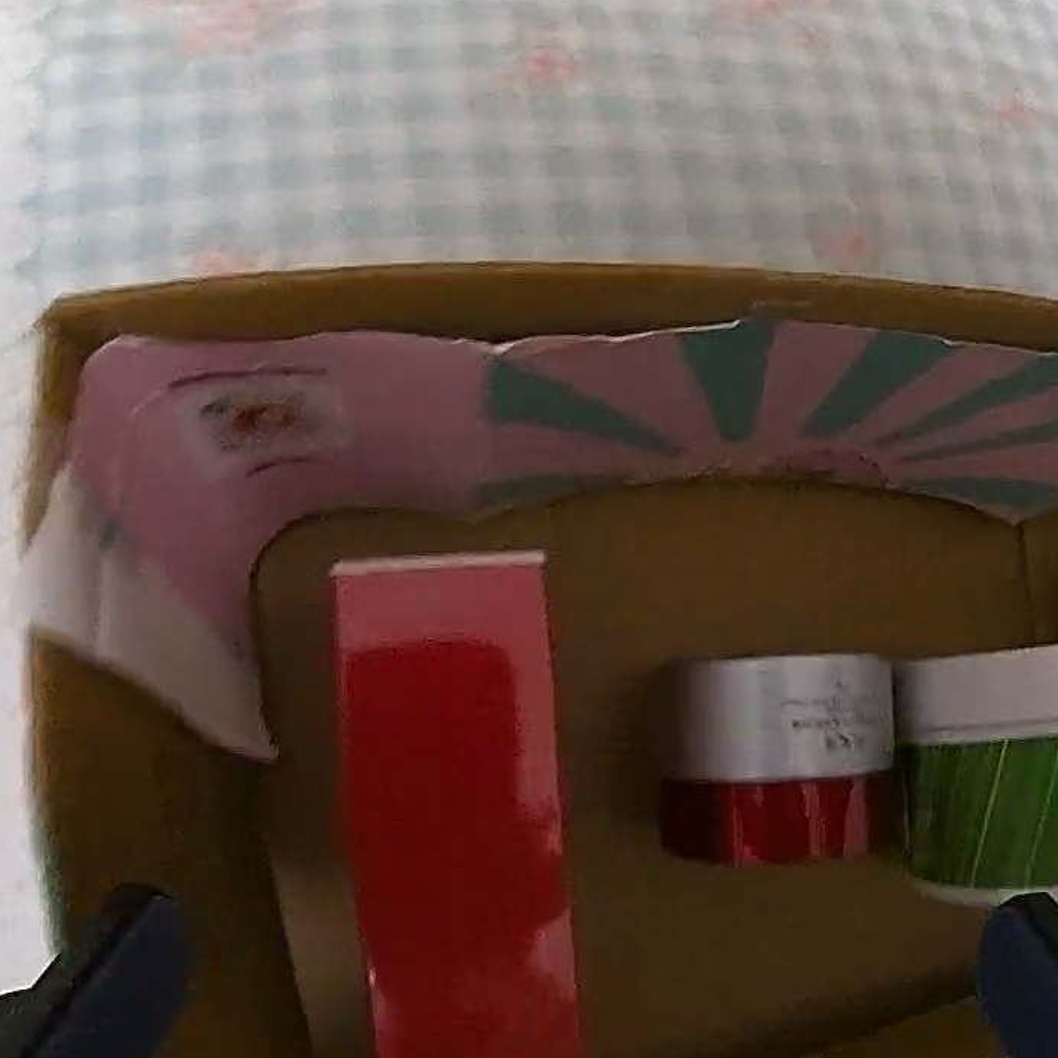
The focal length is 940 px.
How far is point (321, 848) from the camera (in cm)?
19.5
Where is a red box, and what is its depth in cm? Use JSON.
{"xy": [458, 827], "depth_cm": 16.3}
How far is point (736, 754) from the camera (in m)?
0.177
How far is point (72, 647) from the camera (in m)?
0.111
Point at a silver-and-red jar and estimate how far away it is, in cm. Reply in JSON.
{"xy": [778, 766], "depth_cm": 17.6}
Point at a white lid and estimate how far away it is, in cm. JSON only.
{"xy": [1035, 687], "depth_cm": 17.3}
